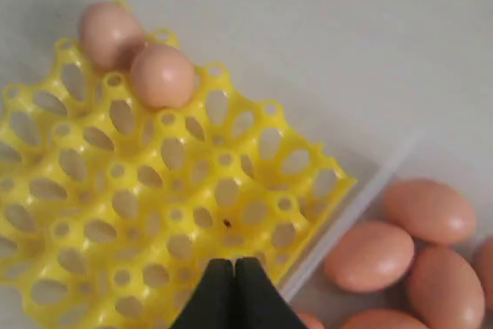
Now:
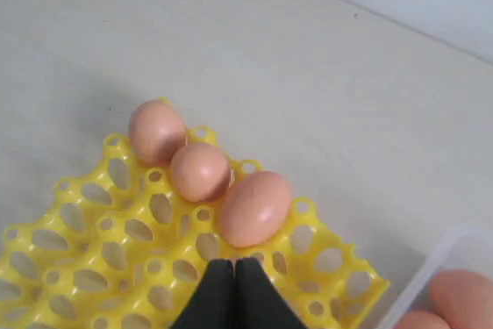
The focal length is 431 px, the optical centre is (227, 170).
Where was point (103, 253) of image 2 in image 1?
[61, 162]
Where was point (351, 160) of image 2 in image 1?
[318, 73]
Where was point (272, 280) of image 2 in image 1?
[239, 184]
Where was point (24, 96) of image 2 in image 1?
out of view
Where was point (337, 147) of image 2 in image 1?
[304, 59]
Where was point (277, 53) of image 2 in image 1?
out of view
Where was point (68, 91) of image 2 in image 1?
out of view
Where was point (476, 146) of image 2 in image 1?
[440, 60]
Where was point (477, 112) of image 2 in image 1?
[443, 26]
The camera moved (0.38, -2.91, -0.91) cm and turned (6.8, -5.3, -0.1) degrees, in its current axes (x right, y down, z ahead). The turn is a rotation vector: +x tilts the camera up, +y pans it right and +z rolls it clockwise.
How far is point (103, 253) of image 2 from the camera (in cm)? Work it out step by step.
In image 1: (61, 162)
Lens distortion: small
Corrected for the turn = (61, 162) rotated by (-6.8, 5.3, 0.1) degrees = (105, 213)
Parallax in y = 213 - 253 = -40 px
Pixels from centre = 213 - 170 = 43 px
Depth = (focal length * move down - pixels from centre * move ahead) / parallax = (431 * (-2.91) - 43 * (-0.91)) / (-40) = (-1254.21 - (-39.13)) / (-40) = -1215.08 / (-40) = 30.4 cm
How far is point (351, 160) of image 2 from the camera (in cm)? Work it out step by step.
In image 1: (318, 73)
Lens distortion: small
Corrected for the turn = (318, 73) rotated by (-6.8, 5.3, 0.1) degrees = (359, 124)
Parallax in y = 124 - 160 = -36 px
Pixels from centre = 124 - 170 = -46 px
Depth = (focal length * move down - pixels from centre * move ahead) / parallax = (431 * (-2.91) - (-46) * (-0.91)) / (-36) = (-1254.21 - 41.86) / (-36) = -1296.07 / (-36) = 36.0 cm
